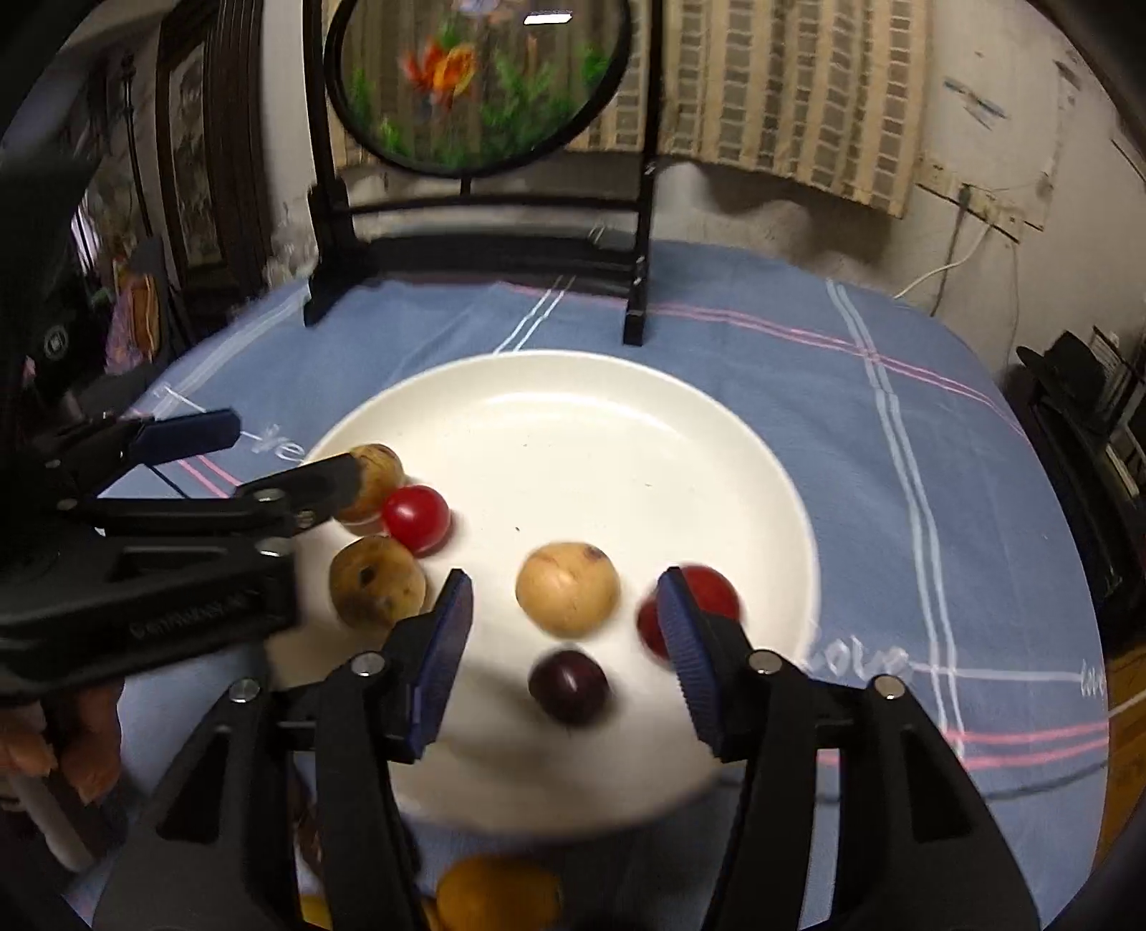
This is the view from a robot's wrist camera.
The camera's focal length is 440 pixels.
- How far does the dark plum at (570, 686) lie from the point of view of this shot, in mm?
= 138
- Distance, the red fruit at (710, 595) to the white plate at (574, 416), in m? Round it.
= 0.14
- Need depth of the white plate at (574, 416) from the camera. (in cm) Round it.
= 26
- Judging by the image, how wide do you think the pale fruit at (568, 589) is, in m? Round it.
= 0.04
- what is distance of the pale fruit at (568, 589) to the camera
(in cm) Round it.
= 17
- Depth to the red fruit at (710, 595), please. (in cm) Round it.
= 15
